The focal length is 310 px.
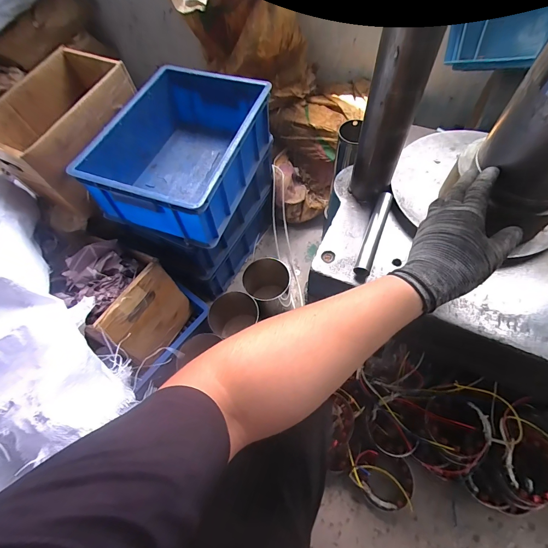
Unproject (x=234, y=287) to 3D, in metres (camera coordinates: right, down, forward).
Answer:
(-0.124, 0.043, 0.992)

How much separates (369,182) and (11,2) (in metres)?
1.333

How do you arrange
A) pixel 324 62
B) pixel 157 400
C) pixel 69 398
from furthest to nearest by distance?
pixel 324 62 → pixel 69 398 → pixel 157 400

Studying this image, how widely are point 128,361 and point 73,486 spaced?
411mm

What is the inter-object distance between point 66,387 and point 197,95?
748mm

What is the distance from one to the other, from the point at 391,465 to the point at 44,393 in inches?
27.27

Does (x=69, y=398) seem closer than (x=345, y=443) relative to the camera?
Yes

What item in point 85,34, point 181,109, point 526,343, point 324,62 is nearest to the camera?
point 526,343

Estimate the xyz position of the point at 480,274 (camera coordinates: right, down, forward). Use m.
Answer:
(0.220, 0.001, 0.333)

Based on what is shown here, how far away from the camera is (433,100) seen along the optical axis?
955mm

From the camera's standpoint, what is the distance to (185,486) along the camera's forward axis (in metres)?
0.212

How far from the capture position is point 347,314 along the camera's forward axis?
1.067ft

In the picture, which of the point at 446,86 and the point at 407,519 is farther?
the point at 446,86

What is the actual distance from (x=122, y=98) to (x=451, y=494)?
3.863ft

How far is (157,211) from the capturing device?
0.622 metres

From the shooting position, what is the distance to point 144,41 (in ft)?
4.134

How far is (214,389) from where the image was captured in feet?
0.918

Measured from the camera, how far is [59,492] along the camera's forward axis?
0.175 meters

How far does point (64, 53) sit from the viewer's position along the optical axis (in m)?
0.772

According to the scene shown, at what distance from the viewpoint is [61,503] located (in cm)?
17.0

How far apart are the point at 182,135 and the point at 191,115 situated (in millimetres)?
63

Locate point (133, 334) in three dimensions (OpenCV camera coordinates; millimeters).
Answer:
(-307, 132, 684)

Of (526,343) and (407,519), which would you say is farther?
(407,519)
